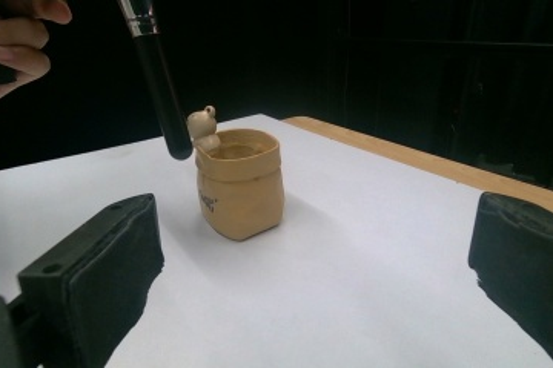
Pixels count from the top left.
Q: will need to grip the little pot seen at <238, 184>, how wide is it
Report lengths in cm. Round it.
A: 7 cm
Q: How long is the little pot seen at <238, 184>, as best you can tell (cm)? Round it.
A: 11 cm
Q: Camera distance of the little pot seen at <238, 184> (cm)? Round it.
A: 27 cm
